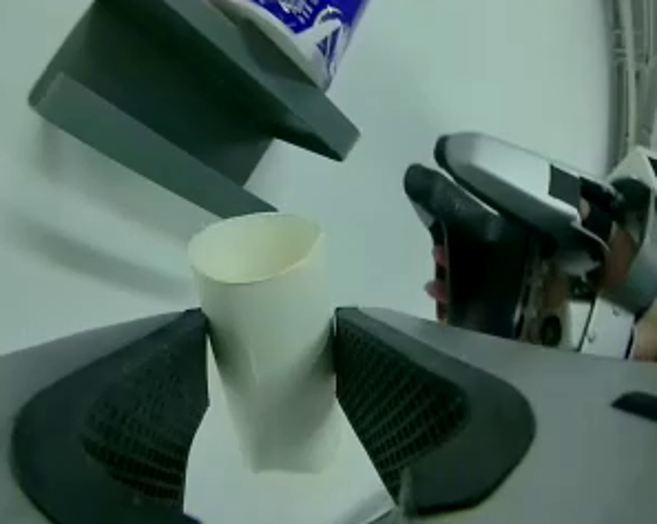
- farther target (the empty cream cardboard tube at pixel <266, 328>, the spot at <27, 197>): the spot at <27, 197>
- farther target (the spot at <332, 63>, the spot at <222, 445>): the spot at <222, 445>
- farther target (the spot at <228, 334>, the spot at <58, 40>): the spot at <58, 40>
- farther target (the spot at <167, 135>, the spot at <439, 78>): the spot at <439, 78>
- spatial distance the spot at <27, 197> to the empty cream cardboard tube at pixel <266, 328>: 191 mm
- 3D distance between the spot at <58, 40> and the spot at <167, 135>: 96 mm
